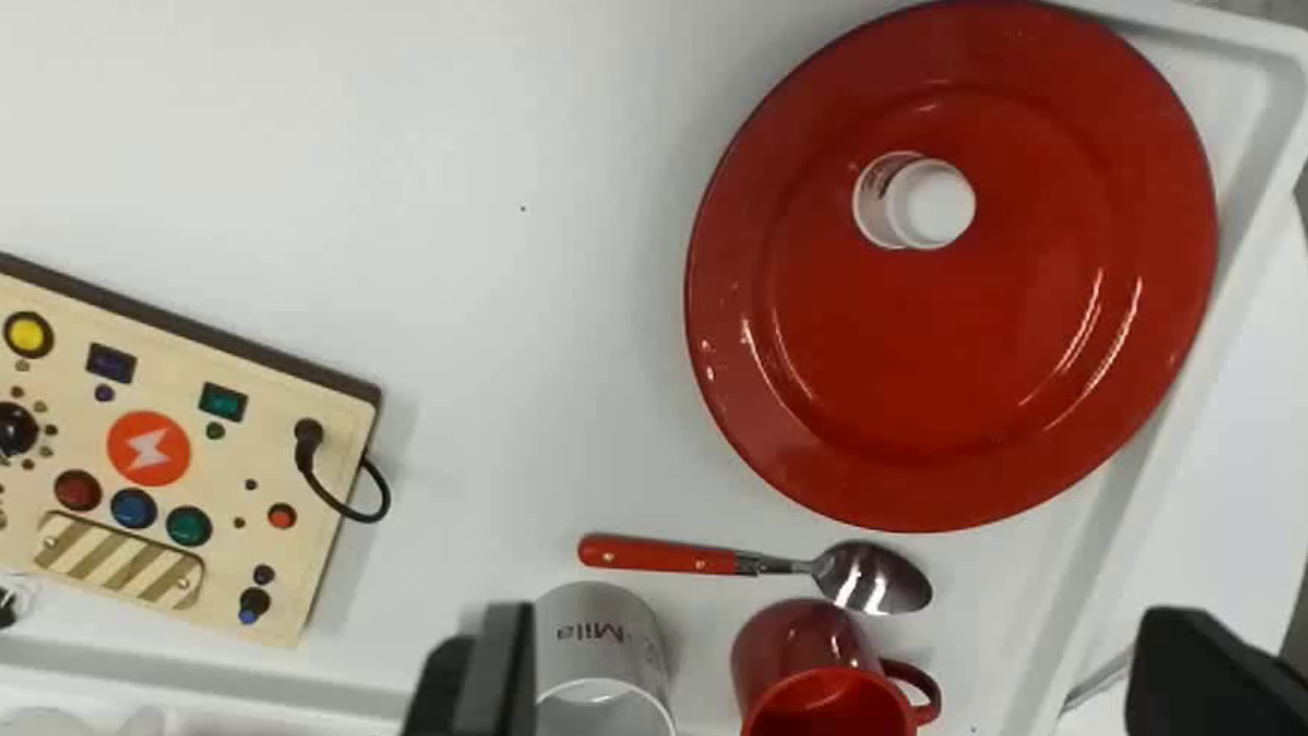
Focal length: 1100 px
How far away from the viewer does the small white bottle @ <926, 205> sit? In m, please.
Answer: 0.468 metres
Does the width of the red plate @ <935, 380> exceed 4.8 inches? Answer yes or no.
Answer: yes
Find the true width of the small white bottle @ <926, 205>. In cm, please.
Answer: 4.1 centimetres
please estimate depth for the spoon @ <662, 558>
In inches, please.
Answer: 23.6 inches
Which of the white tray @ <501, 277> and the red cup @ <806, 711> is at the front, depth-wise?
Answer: the white tray
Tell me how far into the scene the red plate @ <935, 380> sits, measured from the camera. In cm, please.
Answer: 57.1 centimetres
